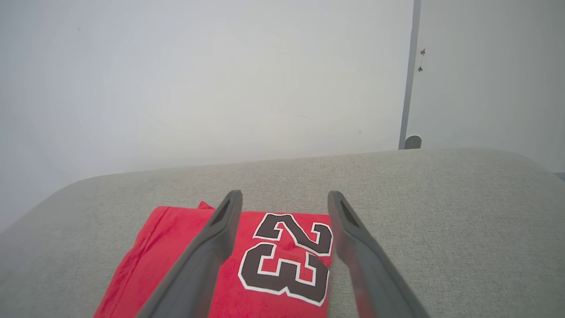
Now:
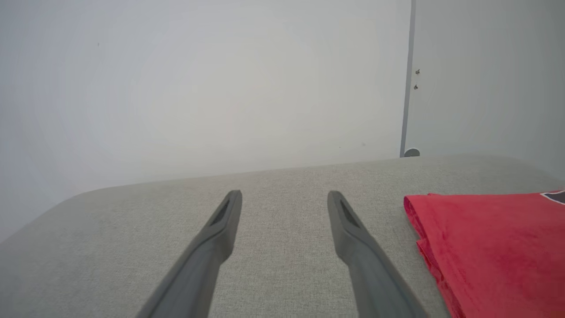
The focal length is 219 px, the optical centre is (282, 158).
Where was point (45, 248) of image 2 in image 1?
[38, 242]
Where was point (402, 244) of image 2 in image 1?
hidden
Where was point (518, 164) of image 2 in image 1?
[522, 162]
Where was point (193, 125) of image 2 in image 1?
[183, 111]
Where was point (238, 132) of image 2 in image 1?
[229, 118]
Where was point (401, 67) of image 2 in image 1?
[403, 47]
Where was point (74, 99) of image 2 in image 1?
[62, 85]
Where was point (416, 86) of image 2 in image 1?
[420, 68]
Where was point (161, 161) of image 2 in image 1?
[155, 147]
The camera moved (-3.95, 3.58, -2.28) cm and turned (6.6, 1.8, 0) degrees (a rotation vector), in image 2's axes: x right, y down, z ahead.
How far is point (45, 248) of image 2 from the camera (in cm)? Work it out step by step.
Same point in image 1: (38, 242)
Lens distortion: too large to triangulate
Estimated depth ≈ 36.3 cm
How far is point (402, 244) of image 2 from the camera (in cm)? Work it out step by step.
Same point in image 1: hidden, so can't triangulate
Estimated depth ≈ 24.5 cm
